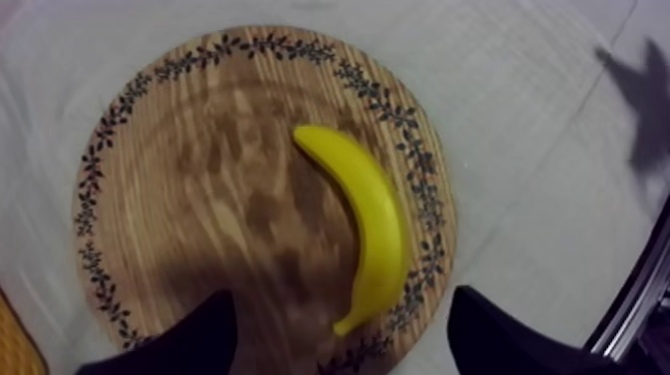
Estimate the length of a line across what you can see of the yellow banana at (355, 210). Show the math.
True size ≈ 14.1 cm
Endpoints: (340, 132), (377, 313)
Size in pixels = √((377 - 340)² + (313 - 132)²) = 185 px
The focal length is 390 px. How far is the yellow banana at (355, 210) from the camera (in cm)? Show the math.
Distance from the camera = focal length × true size / size in pixels = 390 × 14.1 / 185 = 29.7 cm
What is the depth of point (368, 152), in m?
0.30
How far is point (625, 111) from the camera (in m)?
0.30
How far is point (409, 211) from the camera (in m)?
0.29
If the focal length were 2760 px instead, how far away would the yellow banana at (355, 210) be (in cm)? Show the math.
Distance from the camera = focal length × true size / size in pixels = 2760 × 14.1 / 185 = 210.4 cm
